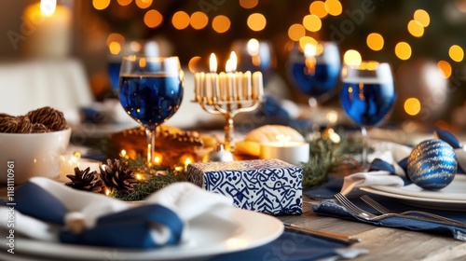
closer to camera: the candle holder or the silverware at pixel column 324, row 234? The silverware
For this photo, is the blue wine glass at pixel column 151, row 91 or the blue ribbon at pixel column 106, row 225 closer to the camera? The blue ribbon
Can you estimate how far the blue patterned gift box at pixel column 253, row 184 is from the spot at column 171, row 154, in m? 0.31 m
